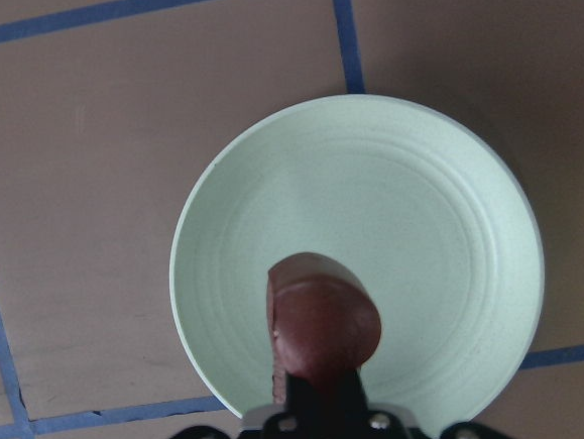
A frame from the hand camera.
The distance from the camera to point <134, 324> is 286 mm.
The distance from the camera to point <132, 383> is 292 mm.
The distance from the camera to point <247, 348> is 278 mm.
The distance from the camera to point <391, 170> is 263 mm.
The distance from the camera to point <159, 179> is 273 mm.
The distance from the camera to point <482, 0> is 252 mm.
From the viewpoint of this photo, point <368, 326> is 159 mm away.
